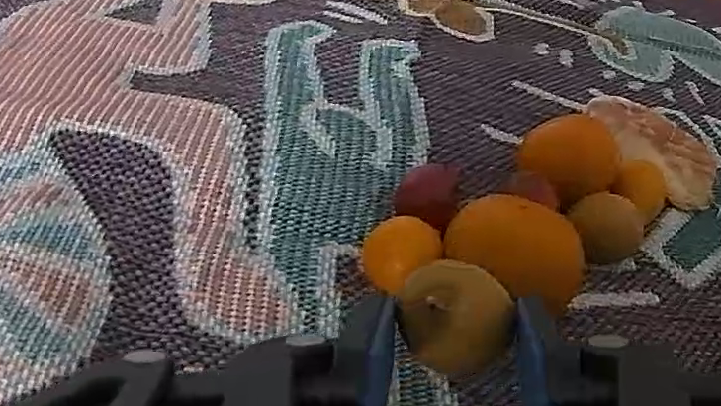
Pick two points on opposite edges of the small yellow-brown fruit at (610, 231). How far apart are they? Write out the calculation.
True size ≈ 2.5 cm
Edge pixels: (594, 194), (623, 259)
Apparent size = √((623 - 594)² + (259 - 194)²) = 71 px
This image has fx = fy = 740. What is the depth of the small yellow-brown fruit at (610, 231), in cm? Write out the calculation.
Depth = focal length · true size / apparent size = 740 · 2.5 / 71 = 26.1 cm
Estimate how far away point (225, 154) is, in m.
0.24
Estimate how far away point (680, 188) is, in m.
0.30
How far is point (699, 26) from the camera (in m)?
0.48
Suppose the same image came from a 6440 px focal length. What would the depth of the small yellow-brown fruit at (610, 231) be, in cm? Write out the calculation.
Depth = focal length · true size / apparent size = 6440 · 2.5 / 71 = 226.8 cm
